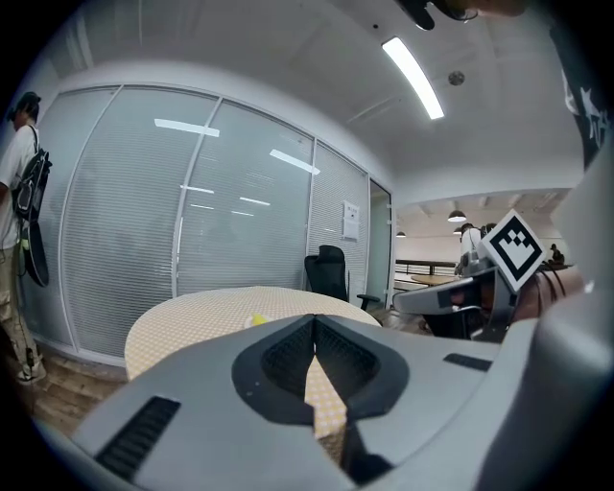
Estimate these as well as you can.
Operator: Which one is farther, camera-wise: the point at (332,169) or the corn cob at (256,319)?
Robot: point at (332,169)
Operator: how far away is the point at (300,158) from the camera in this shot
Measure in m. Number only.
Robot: 1.369
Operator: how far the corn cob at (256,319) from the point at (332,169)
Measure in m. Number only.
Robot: 1.729
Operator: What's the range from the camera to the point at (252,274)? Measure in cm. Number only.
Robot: 110.3
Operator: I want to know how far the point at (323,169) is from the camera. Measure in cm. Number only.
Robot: 154.9
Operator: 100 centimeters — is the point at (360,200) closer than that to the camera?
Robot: no
